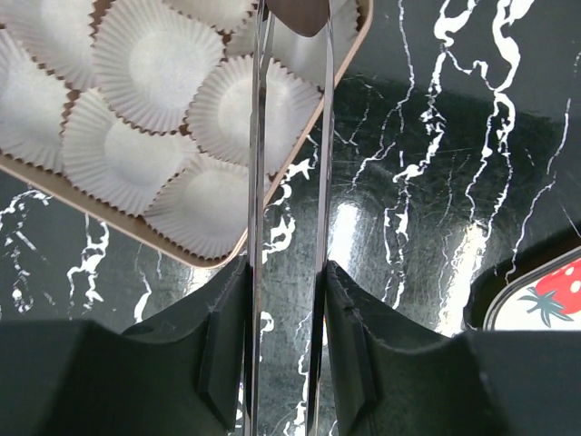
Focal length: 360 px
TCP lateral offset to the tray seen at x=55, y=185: left: 0.134 m
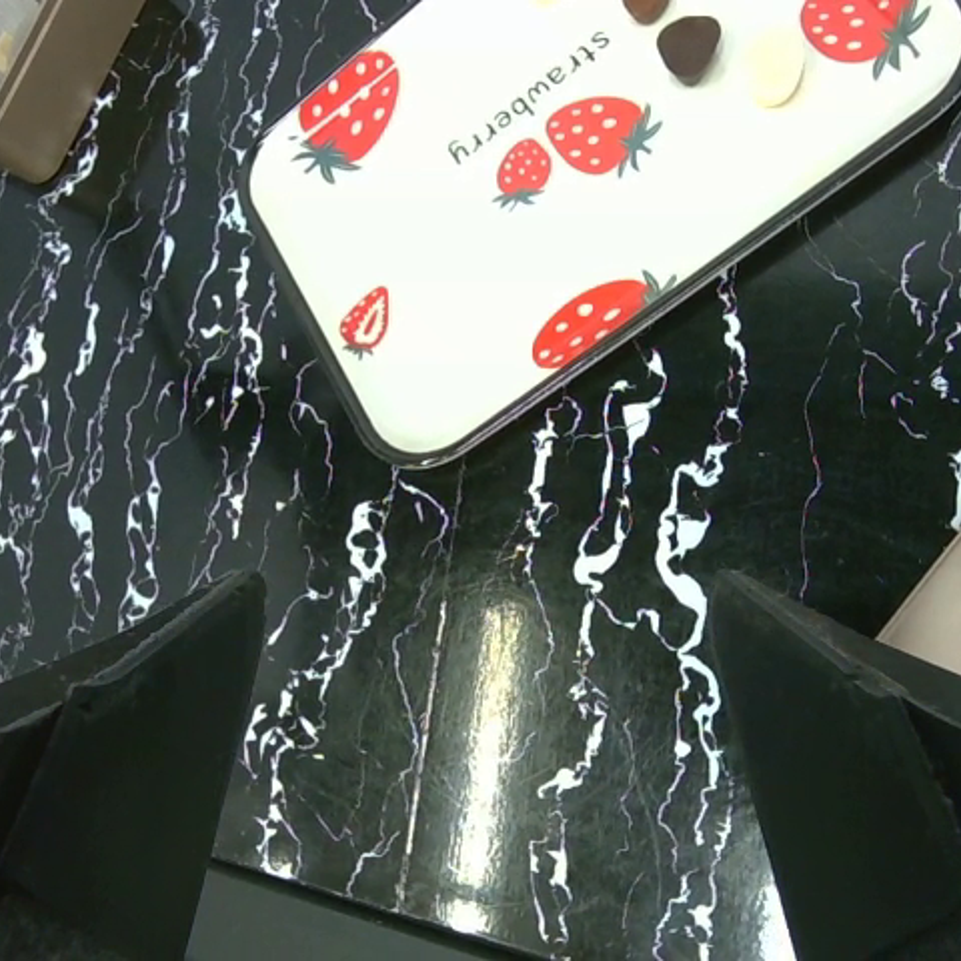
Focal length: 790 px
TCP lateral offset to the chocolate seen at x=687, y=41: right: 0.103 m
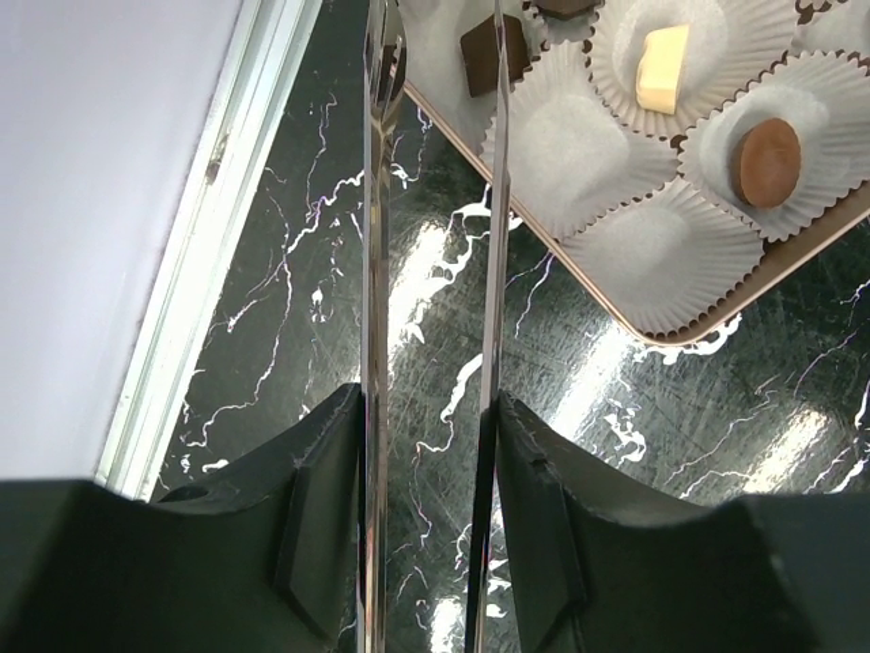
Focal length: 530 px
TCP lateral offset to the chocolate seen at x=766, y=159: right: 0.141 m
